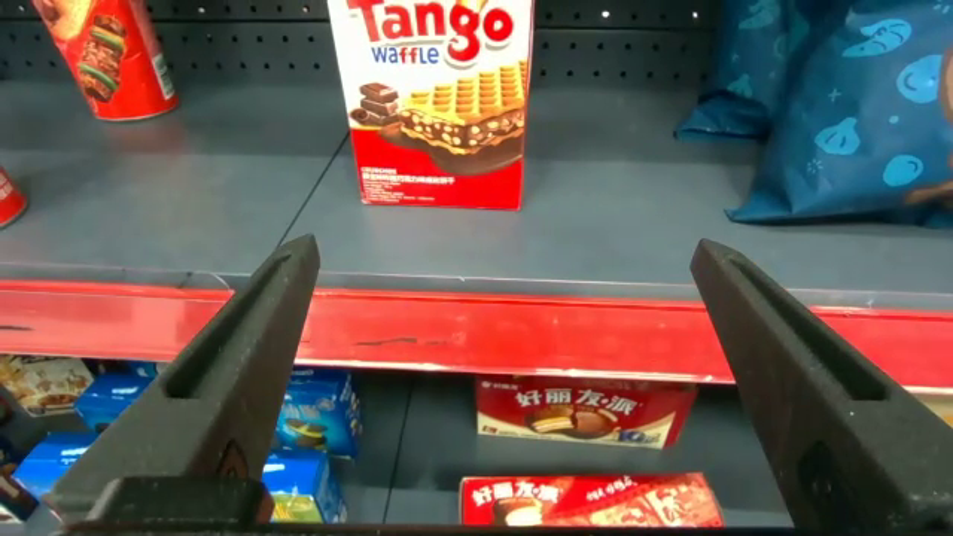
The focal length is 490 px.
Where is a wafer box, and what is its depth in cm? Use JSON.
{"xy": [432, 54], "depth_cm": 25.8}
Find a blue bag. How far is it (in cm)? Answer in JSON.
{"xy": [855, 164], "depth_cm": 24.7}
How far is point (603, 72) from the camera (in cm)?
48.7
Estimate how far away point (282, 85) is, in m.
0.498
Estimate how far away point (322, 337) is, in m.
0.256
